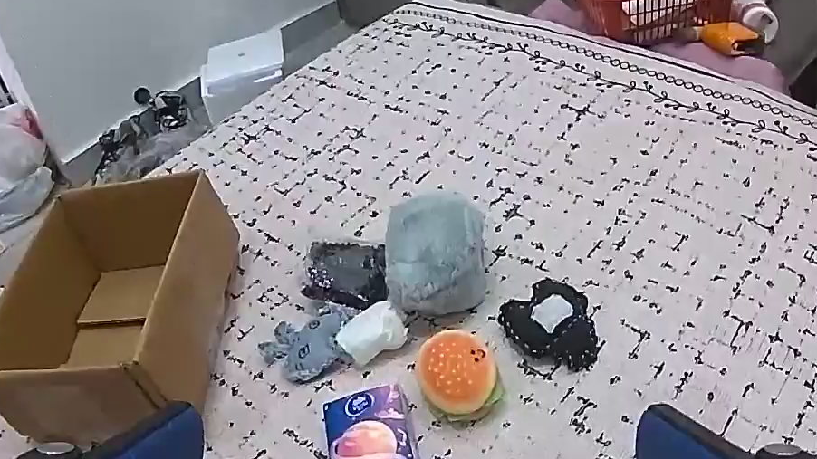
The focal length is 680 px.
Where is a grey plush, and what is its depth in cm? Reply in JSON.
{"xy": [435, 234], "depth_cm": 44.7}
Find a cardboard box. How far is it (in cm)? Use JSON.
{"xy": [103, 328], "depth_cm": 53.2}
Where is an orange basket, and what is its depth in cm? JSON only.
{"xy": [647, 9], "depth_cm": 71.1}
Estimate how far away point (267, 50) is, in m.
1.551
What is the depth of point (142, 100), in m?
1.546
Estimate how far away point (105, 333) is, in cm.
52.7
